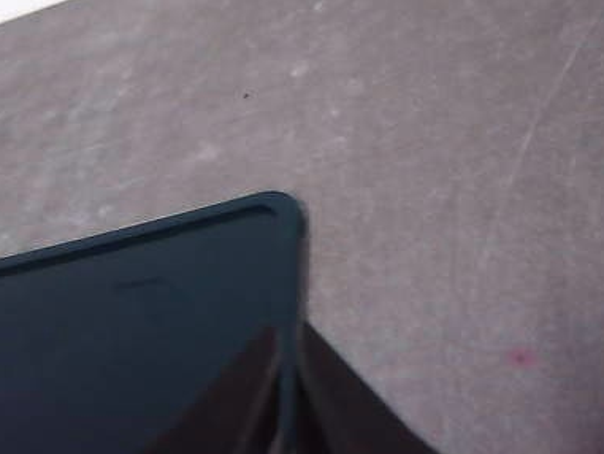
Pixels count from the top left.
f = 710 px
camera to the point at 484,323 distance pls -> Roughly 306 mm.
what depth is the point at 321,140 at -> I'd estimate 427 mm.
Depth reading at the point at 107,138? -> It's roughly 516 mm from the lens.
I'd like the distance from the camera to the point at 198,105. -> About 504 mm.
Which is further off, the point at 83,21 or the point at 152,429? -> Farther: the point at 83,21
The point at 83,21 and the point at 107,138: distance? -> Close to 236 mm.
